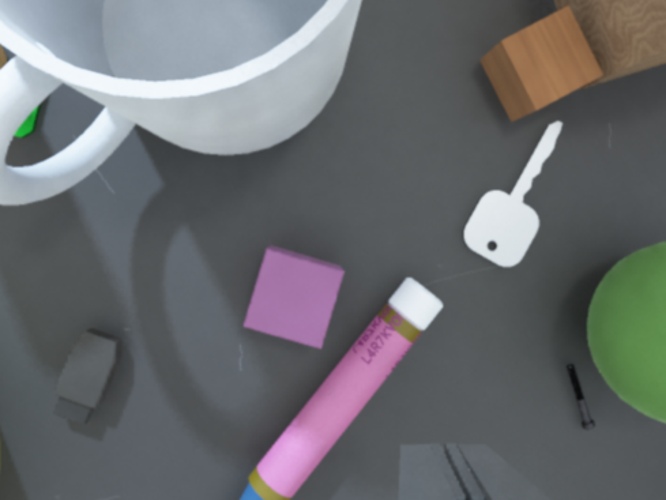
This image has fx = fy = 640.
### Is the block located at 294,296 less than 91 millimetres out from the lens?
no

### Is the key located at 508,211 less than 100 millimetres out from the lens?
no

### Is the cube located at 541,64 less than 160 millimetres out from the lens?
no

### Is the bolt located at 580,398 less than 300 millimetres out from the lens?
yes

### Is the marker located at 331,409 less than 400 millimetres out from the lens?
yes

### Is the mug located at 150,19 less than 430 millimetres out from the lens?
yes

